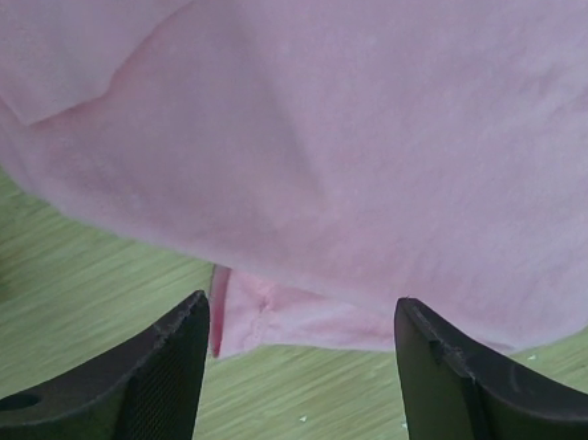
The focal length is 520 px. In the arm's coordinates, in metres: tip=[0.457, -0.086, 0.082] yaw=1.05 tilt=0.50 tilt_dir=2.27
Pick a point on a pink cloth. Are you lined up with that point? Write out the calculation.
Pink cloth: at (473, 117)
Going straight down, the gripper lands at: (275, 219)
Offset right in the picture ≈ 0.080 m
Offset up in the picture ≈ 0.039 m
Picture right, in the arm's axes = (cos(yaw), sin(yaw)) = (cos(1.05), sin(1.05)) = (0.498, 0.867)
Picture up, in the arm's axes = (-sin(yaw), cos(yaw)) = (-0.867, 0.498)
Move = offset right × picture right + offset up × picture up = 0.080 × (0.498, 0.867) + 0.039 × (-0.867, 0.498) = (0.006, 0.089) m
Goal = tip + move = (0.457, -0.086) + (0.006, 0.089) = (0.463, 0.003) m
Length of the move = √(0.006² + 0.089²) = 0.089 m
Lined up (within 0.02 m)? 0.089 ≥ 0.02, so no
